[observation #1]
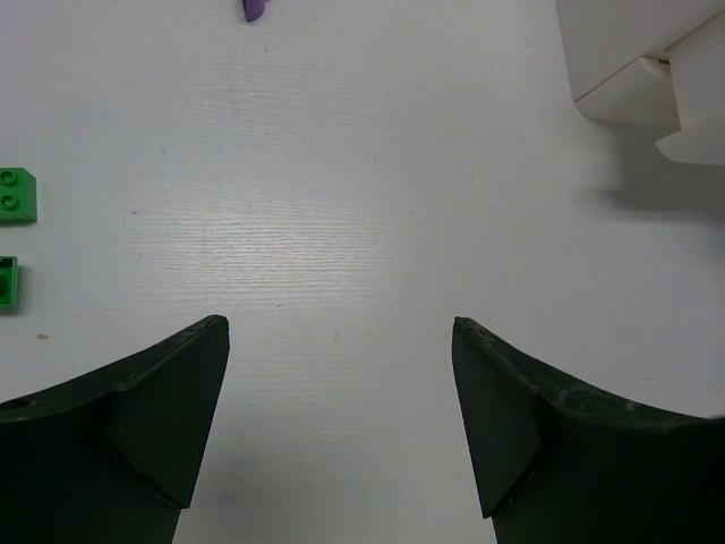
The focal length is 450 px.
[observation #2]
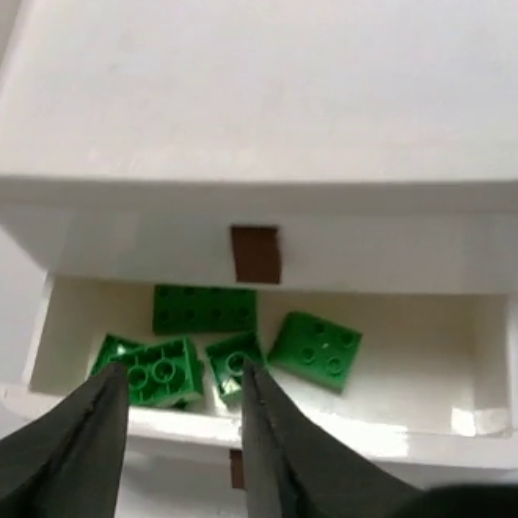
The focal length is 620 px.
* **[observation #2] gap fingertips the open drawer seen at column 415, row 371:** 23.5 cm.
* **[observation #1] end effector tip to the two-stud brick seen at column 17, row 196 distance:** 26.3 cm.
